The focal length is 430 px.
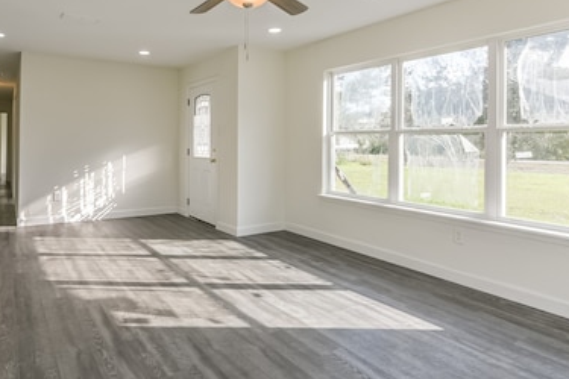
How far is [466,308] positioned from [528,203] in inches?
38.8

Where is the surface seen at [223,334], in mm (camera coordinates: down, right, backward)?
(936, -414, -2874)

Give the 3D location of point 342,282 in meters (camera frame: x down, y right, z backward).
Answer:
(0.81, 0.48, -4.01)

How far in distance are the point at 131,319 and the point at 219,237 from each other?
2.63 meters

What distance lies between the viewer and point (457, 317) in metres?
3.36

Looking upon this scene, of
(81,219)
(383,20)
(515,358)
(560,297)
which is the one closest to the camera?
(515,358)

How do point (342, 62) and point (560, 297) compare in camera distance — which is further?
point (342, 62)

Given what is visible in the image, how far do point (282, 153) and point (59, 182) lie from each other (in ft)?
11.0

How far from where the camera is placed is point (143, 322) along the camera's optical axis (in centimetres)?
296

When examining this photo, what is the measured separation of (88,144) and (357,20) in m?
4.31

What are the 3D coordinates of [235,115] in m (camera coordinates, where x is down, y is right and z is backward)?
(-0.99, -0.66, -5.54)

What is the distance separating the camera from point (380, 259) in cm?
479

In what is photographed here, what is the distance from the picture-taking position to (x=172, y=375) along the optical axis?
2.35 m

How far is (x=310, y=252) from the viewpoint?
5.01 m

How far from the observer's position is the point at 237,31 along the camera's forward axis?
4683 millimetres

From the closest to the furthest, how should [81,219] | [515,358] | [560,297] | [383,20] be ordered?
[515,358] < [560,297] < [383,20] < [81,219]

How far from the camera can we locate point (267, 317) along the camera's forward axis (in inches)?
125

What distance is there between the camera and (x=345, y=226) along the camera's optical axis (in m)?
5.22

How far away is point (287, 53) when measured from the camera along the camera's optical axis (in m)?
5.83

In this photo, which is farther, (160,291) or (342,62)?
(342,62)

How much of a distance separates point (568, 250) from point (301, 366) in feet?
7.16

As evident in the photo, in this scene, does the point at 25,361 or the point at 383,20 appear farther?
the point at 383,20

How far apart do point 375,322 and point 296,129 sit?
10.4ft
